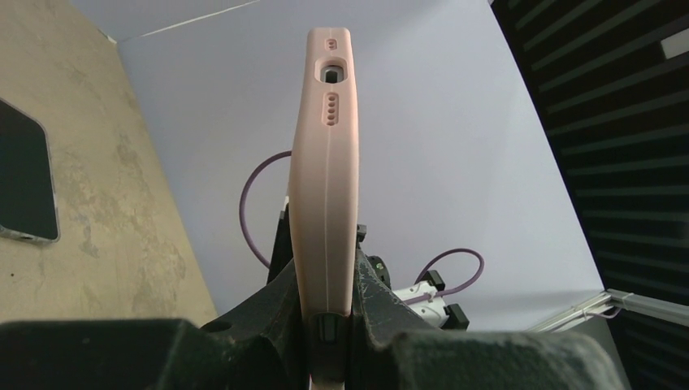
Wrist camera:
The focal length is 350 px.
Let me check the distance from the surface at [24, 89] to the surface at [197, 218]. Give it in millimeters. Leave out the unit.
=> 427
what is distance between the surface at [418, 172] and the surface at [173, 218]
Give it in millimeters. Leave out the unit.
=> 563
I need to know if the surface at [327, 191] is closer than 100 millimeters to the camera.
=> yes
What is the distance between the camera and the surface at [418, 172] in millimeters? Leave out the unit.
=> 863
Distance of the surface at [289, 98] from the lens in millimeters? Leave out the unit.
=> 837
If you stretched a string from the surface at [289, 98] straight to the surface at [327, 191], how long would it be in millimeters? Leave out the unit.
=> 817
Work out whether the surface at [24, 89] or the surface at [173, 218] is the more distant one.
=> surface at [173, 218]
